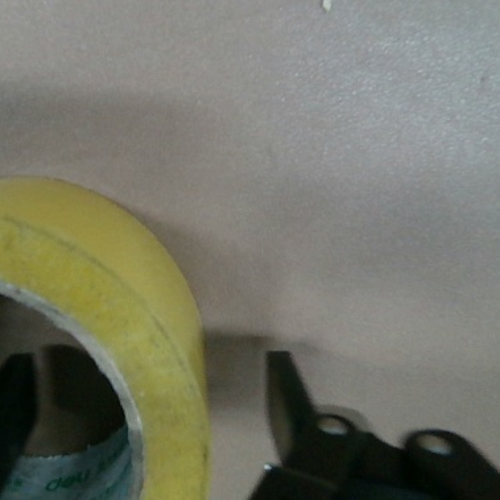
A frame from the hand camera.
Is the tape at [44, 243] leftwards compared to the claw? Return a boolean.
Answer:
true
